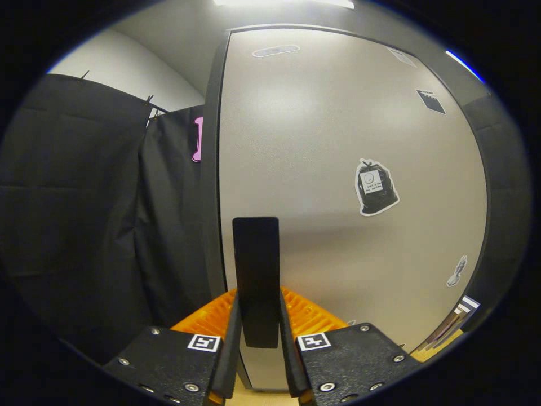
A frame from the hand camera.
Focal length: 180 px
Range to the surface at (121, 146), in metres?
0.648 m, roughly.
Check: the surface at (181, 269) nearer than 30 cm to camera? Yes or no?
No.
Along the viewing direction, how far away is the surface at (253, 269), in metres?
I'd say 0.118 m.
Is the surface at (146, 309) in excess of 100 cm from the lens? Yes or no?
No.
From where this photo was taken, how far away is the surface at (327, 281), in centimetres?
It's about 13.3 cm away.
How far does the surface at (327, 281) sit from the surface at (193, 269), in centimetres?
Around 73.6 cm.
